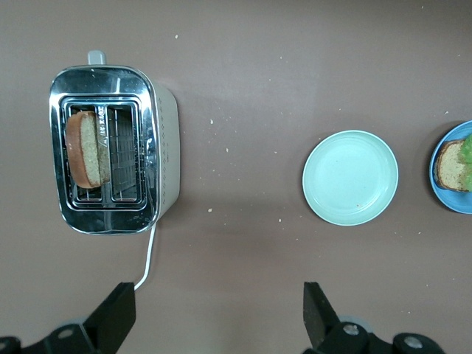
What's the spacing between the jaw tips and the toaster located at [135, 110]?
32 cm.
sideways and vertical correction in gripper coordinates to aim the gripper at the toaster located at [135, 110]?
Left 14 cm and up 14 cm.
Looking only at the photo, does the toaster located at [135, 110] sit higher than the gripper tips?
Yes.
